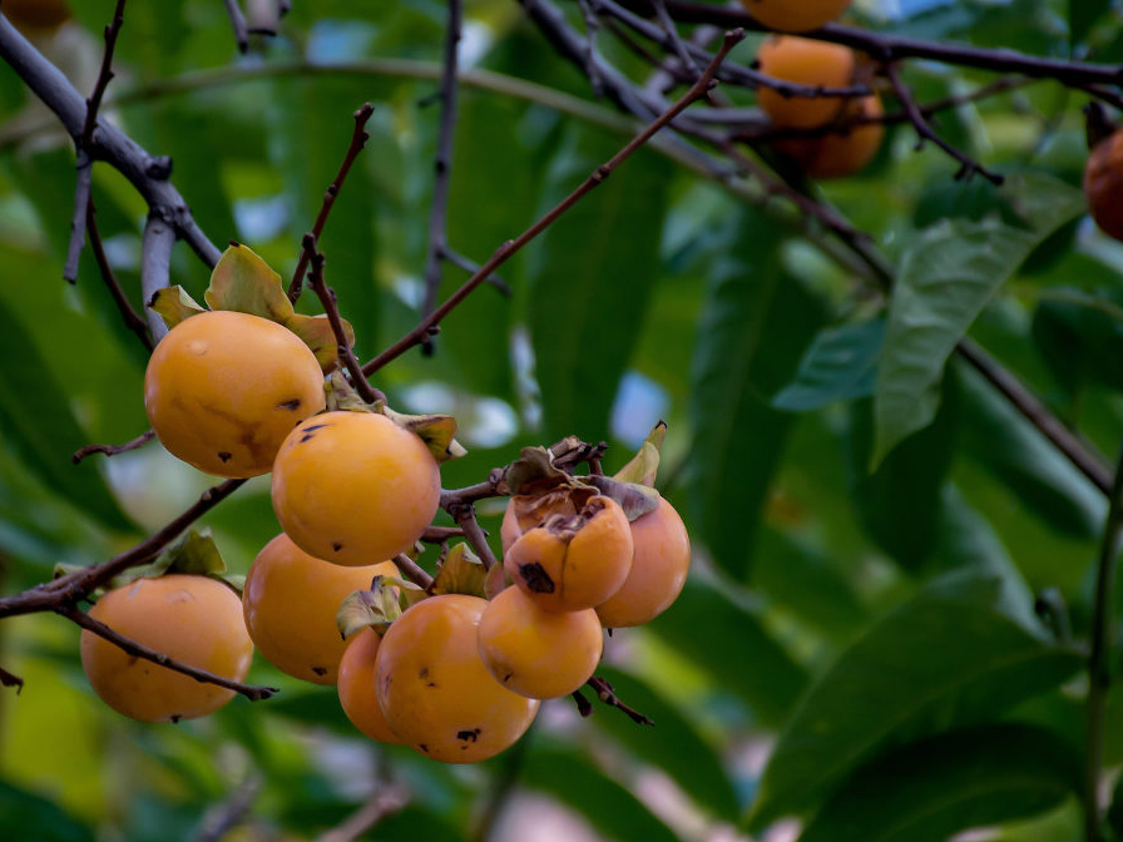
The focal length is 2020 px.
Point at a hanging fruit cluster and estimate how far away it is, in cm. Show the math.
Location: (360, 538)
Edge pixels: (151, 426), (602, 640)
Apparent size = √((602 - 151)² + (640 - 426)²) = 499 px
True size ≈ 15.1 cm
Distance from the camera = focal length × true size / apparent size = 2020 × 15.1 / 499 = 61.1 cm
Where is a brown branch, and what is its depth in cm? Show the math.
Location: (557, 211)
Edge pixels: (365, 372), (743, 34)
Apparent size = √((743 - 365)² + (372 - 34)²) = 507 px
True size ≈ 15.3 cm
Distance from the camera = focal length × true size / apparent size = 2020 × 15.3 / 507 = 61.0 cm
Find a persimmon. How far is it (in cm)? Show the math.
Location: (229, 391)
Edge pixels: (147, 414), (320, 366)
Apparent size = √((320 - 147)² + (414 - 366)²) = 180 px
True size ≈ 5.4 cm
Distance from the camera = focal length × true size / apparent size = 2020 × 5.4 / 180 = 60.6 cm
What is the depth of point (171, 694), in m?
0.71
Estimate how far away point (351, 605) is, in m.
0.64
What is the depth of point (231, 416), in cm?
60.3
